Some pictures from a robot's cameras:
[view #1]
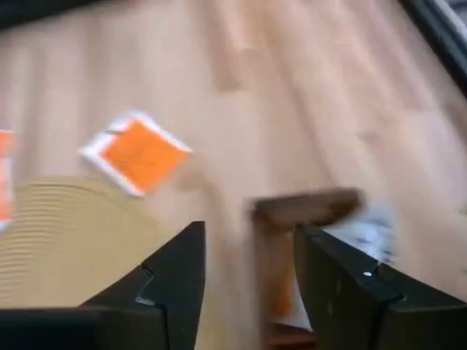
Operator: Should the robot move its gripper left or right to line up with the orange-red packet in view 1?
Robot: left
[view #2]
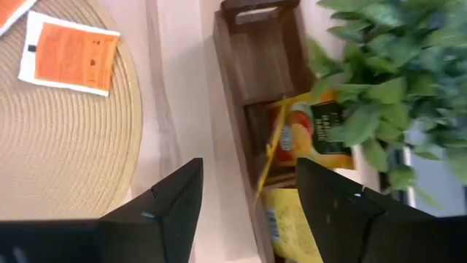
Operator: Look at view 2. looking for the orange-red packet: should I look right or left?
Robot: left
